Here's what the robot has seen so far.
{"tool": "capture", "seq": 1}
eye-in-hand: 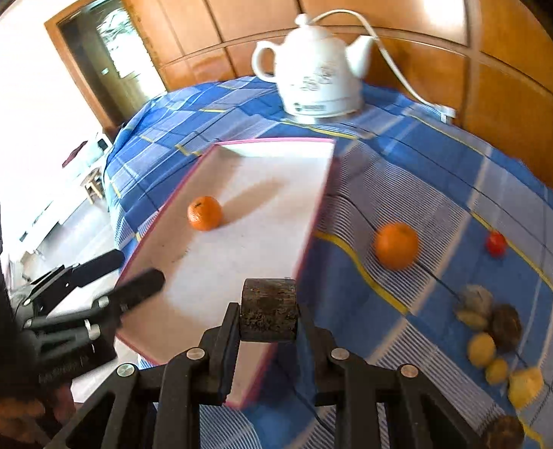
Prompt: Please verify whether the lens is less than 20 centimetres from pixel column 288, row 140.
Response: no

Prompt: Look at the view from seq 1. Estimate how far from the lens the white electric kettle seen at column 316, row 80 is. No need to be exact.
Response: Maybe 31 centimetres.

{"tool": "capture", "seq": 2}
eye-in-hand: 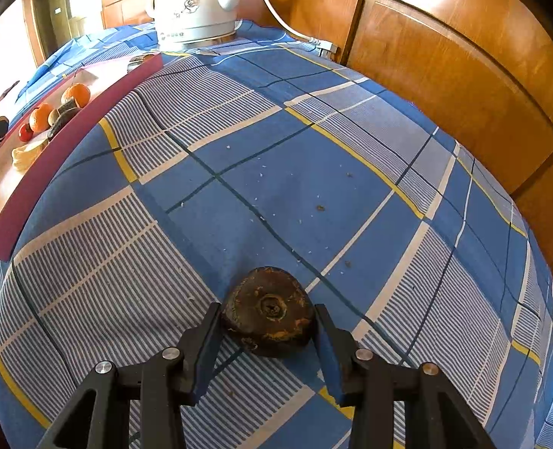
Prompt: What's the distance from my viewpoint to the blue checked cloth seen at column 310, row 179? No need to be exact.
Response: Roughly 17 centimetres from the viewpoint.

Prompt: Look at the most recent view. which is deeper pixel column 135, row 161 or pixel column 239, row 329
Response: Pixel column 135, row 161 lies farther out.

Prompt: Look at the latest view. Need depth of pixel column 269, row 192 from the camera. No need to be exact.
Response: Roughly 16 centimetres from the viewpoint.

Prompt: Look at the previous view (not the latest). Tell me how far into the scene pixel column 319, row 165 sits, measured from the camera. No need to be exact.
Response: It's about 29 centimetres away.

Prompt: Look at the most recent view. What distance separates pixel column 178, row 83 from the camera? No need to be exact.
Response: The depth is 21 centimetres.

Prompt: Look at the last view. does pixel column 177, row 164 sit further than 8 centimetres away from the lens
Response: yes

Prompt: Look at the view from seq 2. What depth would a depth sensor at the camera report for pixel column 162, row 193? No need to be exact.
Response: Somewhere near 14 centimetres.

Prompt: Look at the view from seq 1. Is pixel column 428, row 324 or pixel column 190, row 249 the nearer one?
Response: Going with pixel column 428, row 324.

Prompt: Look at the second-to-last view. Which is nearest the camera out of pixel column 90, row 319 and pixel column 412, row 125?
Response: Pixel column 90, row 319 is closer to the camera.

